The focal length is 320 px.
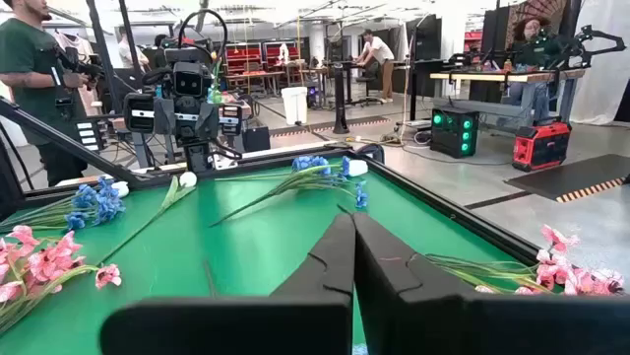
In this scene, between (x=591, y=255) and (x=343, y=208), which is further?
(x=591, y=255)

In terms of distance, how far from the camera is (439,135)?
11.218ft

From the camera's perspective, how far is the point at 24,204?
645 millimetres

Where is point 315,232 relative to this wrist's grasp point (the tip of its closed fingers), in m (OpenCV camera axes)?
(-0.008, 0.063, 0.355)

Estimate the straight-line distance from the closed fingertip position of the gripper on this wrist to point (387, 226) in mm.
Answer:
375

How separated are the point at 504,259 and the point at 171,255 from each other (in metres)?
0.42

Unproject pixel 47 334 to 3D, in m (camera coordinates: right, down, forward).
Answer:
(-0.260, 0.155, 0.311)

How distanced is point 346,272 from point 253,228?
440 millimetres

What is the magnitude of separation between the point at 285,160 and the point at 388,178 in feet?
0.86

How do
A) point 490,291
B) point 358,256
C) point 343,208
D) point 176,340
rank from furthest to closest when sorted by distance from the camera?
point 343,208 → point 490,291 → point 358,256 → point 176,340

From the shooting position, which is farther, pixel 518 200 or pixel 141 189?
pixel 518 200

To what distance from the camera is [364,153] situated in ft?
2.51

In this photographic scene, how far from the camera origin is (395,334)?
62mm

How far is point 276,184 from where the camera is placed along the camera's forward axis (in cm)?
65.9

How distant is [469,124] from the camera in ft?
10.33

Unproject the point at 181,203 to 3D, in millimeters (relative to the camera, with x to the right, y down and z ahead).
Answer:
(-246, 51, 595)

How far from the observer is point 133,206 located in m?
0.59

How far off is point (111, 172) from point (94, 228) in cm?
21.4

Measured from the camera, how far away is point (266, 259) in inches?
16.11

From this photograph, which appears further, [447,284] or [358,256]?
[358,256]

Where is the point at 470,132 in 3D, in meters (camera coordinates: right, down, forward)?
(1.563, -0.432, 3.182)

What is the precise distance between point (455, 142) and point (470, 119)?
0.26 meters

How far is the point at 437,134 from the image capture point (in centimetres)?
343.2

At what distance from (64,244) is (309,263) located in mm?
457

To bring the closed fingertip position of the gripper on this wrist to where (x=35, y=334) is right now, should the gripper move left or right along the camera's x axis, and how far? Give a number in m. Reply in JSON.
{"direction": "left", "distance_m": 0.283}

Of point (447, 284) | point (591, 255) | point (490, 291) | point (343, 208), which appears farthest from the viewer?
point (591, 255)

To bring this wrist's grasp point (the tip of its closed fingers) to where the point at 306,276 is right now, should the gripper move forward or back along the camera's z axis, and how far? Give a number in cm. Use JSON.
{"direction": "back", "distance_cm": 4.5}
